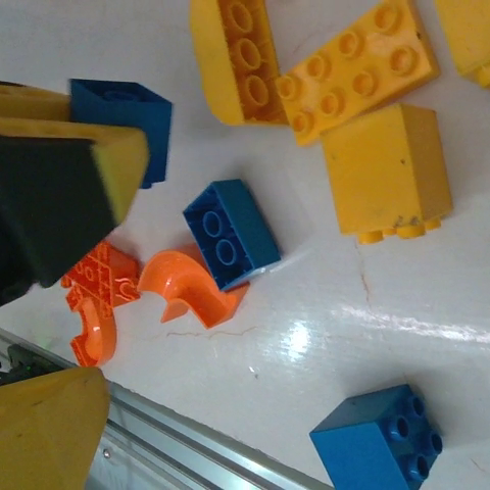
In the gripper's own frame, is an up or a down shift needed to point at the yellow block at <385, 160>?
up
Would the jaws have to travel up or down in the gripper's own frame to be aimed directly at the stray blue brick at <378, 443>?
down
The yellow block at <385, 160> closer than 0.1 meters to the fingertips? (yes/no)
yes
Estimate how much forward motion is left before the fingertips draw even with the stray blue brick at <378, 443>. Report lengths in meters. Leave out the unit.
0.034
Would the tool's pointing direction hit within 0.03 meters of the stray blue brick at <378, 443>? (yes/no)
no
